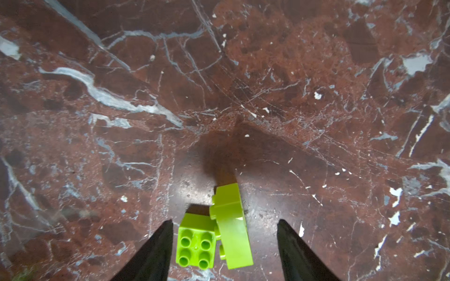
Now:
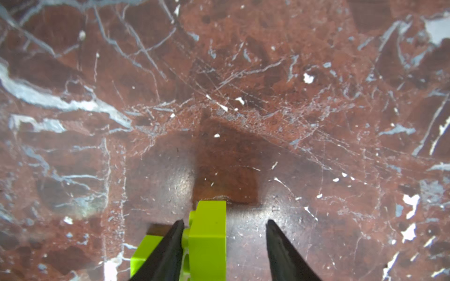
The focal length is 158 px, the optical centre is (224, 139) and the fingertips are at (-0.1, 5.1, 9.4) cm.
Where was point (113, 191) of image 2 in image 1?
[163, 176]
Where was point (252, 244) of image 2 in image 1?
[270, 223]
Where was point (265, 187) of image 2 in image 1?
[282, 177]
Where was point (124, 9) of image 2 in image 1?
[185, 41]
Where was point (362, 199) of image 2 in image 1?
[357, 189]
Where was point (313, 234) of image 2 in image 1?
[319, 217]
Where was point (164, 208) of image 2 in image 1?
[202, 191]
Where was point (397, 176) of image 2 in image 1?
[384, 172]
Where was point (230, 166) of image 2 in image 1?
[255, 159]
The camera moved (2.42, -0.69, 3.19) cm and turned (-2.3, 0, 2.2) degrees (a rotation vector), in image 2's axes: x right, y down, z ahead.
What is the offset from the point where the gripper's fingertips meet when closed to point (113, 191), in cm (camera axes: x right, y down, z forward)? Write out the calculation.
Same point in image 1: (163, 176)
Lens distortion: small
Corrected for the turn = (163, 176) rotated by (2.3, 0, -2.2) degrees = (165, 172)
Disparity in x = 165 - 113 = 52 px
Pixels from centre = 165 - 224 = -59 px
Depth = (focal length × move right - pixels from centre × move ahead) / disparity = (158 × 2.42 - (-59) × 3.19) / 52 = (382.36 - (-188.21)) / 52 = 570.57 / 52 = 11.0 cm
Right of the camera ≈ -7.7 cm
Down from the camera ≈ 3.4 cm
From the fingertips = (right, down, depth) - fingertips = (-7.7, 3.4, 11.0) - (-0.1, 5.1, 9.4) = (-7.6, -1.7, 1.6) cm
Would closing now pinch that exact spot? no
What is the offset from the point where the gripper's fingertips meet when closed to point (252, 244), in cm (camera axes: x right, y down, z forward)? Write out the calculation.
Same point in image 1: (270, 223)
Lens distortion: small
Corrected for the turn = (270, 223) rotated by (2.3, 0, -2.2) degrees = (272, 213)
Disparity in y = 213 - 244 = -31 px
Pixels from centre = 213 - 139 = 74 px
Depth = (focal length × move down - pixels from centre × move ahead) / disparity = (158 × (-0.69) - 74 × 3.19) / (-31) = (-109.02 - 236.06) / (-31) = -345.08 / (-31) = 11.1 cm
Right of the camera ≈ 2.0 cm
Down from the camera ≈ 6.9 cm
From the fingertips = (right, down, depth) - fingertips = (2.0, 6.9, 11.1) - (-0.1, 5.1, 9.4) = (2.1, 1.8, 1.7) cm
Would closing now pinch that exact spot? no
